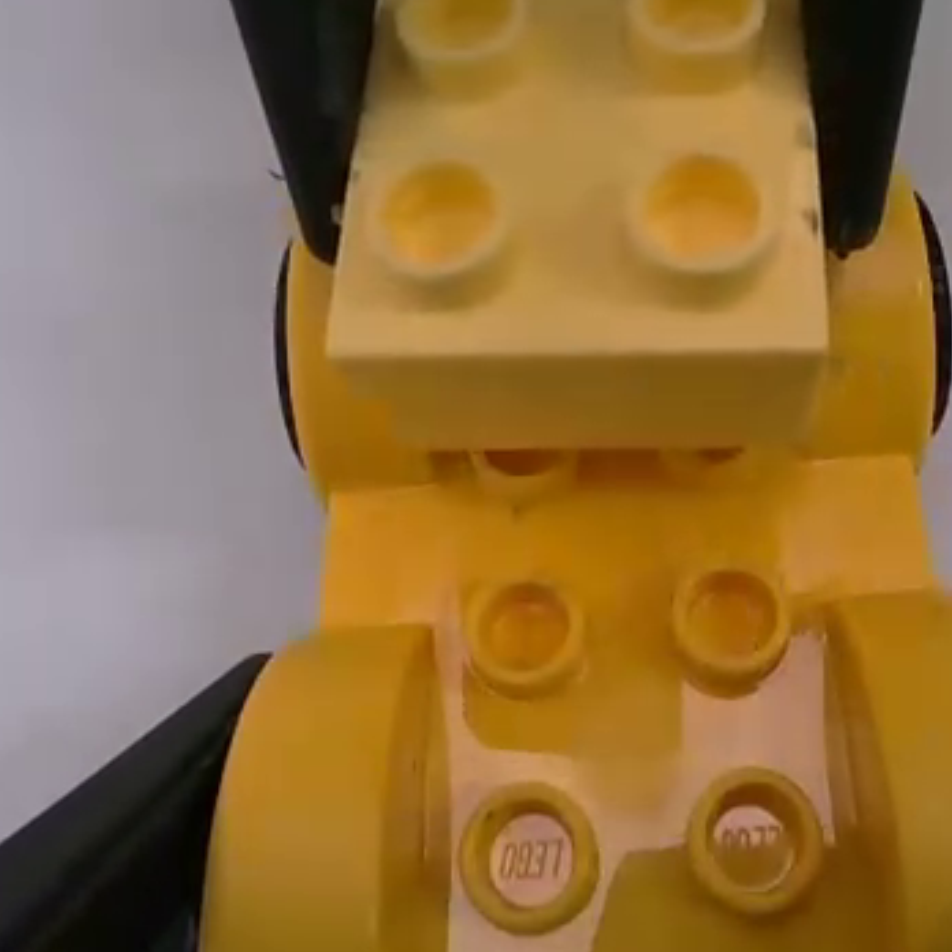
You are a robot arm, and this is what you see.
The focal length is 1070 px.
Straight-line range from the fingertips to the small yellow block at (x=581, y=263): 4.5 centimeters.
